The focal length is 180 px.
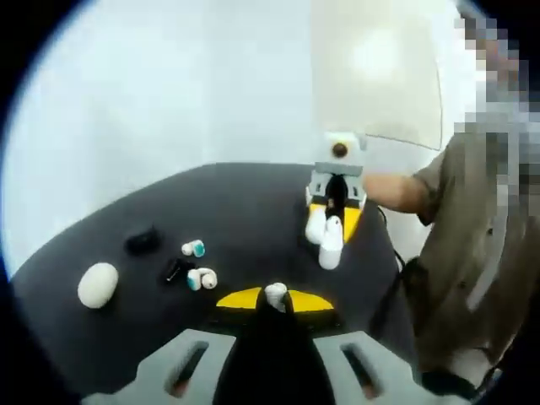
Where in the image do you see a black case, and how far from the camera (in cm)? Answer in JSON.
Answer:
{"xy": [143, 241], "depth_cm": 18.7}

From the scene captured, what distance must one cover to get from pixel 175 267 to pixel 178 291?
0.030 m

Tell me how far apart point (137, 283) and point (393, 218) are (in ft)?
2.878

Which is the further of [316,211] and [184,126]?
[184,126]

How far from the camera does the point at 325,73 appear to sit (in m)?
0.549

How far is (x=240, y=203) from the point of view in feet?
1.095

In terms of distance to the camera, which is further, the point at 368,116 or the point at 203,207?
the point at 368,116

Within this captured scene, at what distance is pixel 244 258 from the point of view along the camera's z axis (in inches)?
7.39

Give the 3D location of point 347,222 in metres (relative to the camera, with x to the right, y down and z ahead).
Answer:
(0.083, 0.016, 0.192)

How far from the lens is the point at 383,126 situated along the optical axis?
57.5cm

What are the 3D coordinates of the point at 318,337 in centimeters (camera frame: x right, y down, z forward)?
(1.7, 5.0, 5.5)

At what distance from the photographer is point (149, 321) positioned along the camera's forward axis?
0.326 ft

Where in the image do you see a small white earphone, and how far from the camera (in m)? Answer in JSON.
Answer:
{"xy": [275, 294], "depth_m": 0.115}

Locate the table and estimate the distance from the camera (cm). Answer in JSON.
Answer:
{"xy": [253, 211], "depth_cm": 30.1}

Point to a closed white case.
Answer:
(98, 284)

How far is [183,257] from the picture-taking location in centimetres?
18.4

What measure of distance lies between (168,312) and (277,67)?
838 millimetres

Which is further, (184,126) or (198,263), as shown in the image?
(184,126)

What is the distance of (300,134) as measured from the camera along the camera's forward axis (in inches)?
27.41

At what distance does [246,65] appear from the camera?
23.83 inches

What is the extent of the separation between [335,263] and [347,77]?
72.5 centimetres
